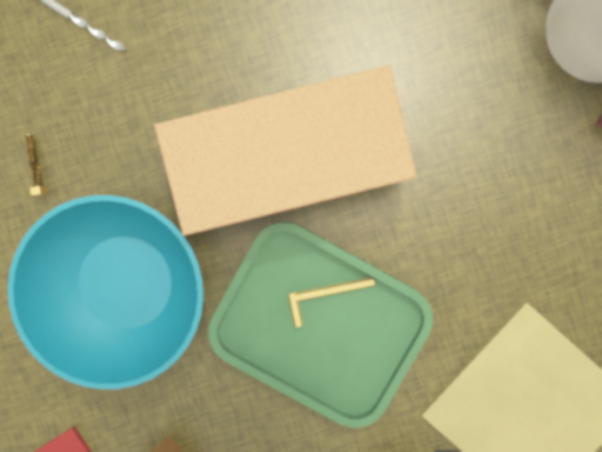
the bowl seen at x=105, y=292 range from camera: 14.2 in
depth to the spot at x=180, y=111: 14.0 in
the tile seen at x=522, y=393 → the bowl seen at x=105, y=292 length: 10.4 in
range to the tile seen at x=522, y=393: 14.2 in
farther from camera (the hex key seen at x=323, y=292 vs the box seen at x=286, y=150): The hex key
